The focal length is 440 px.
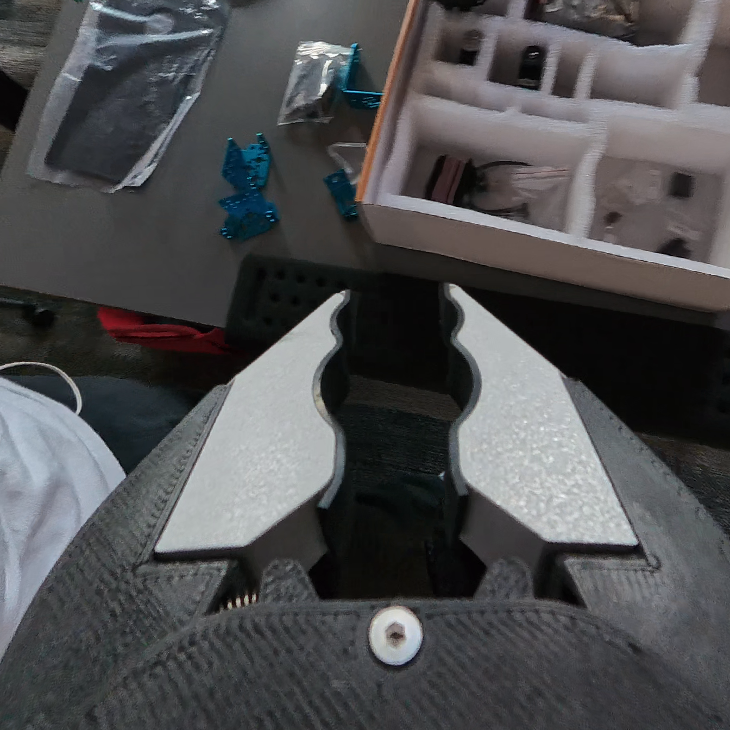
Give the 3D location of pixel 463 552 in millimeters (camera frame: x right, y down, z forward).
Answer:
(155, 279, 675)

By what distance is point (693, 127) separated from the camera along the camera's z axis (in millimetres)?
324

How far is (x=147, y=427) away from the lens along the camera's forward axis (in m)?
0.433

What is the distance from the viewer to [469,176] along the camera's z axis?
1.292 ft

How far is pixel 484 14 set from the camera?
36.2 cm

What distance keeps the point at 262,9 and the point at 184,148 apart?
0.623 ft

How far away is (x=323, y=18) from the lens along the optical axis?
475mm

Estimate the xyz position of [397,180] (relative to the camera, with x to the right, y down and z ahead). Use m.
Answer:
(0.032, -0.169, 0.383)

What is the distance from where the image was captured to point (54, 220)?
512 mm

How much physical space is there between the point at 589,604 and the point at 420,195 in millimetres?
415

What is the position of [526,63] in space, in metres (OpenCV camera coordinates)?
(0.146, -0.270, 0.358)

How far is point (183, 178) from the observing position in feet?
1.598

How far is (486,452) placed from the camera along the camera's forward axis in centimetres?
7.8

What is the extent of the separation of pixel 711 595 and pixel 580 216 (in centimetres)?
34.2

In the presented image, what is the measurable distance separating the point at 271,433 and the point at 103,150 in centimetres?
56.6

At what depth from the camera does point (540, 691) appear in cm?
4.7
